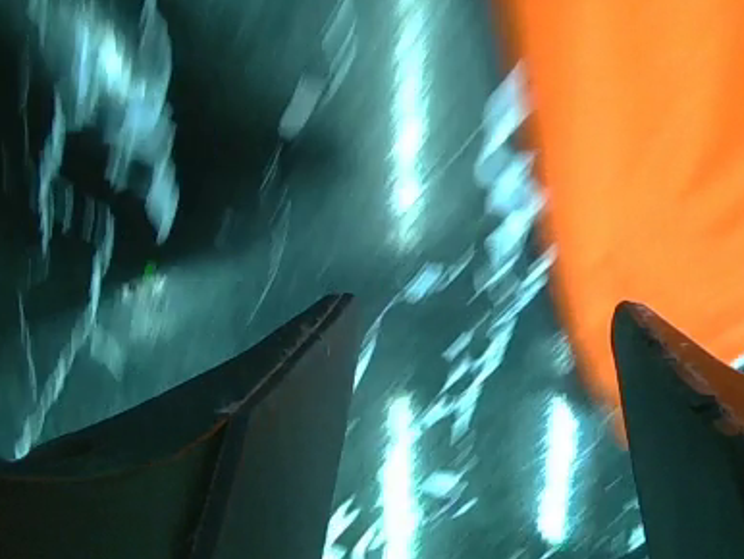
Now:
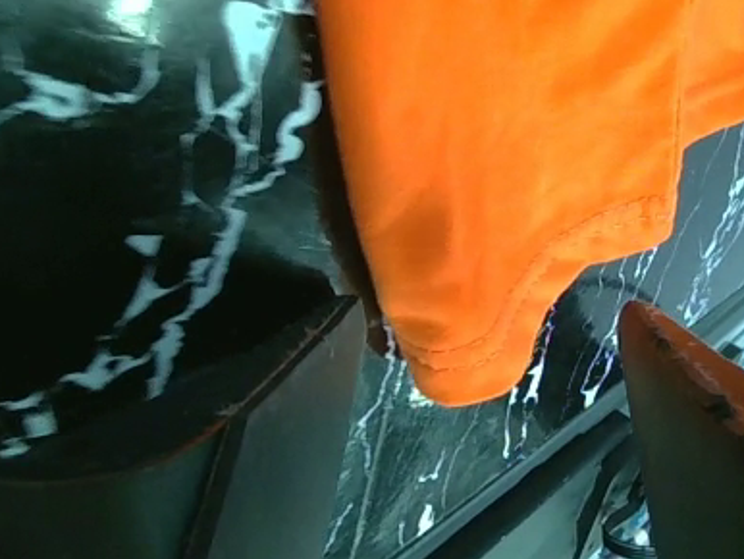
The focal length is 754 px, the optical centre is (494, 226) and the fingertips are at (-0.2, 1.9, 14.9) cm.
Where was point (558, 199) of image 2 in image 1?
[719, 304]
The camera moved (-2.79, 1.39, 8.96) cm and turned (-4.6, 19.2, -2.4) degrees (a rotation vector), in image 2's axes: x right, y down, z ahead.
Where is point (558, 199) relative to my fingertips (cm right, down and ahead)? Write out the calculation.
Match in image 1: (719, 304)
Lens distortion: small
With the camera's turn undone = (719, 304) rotated by (4.6, -19.2, 2.4) degrees = (457, 244)
Disparity in x = 457 - 558 = -101 px
Pixels from centre = 457 - 494 = -37 px
Depth = (focal length · move right - pixels from centre · move ahead) / disparity = (754 · (-2.79) - (-37) · 8.96) / (-101) = (-2103.66 - (-331.52)) / (-101) = -1772.14 / (-101) = 17.5 cm
Right of the camera = (x - centre x) · depth / focal length = (558 - 494) · 17.5 / 754 = 1.5 cm
Down from the camera = (y - centre y) · depth / focal length = (199 - 226) · 17.5 / 754 = -0.6 cm
From the fingertips = (right, down, depth) - fingertips = (1.5, -0.6, 17.5) - (-0.2, 1.9, 14.9) = (1.7, -2.5, 2.6) cm
Would closing now pinch that exact spot? no
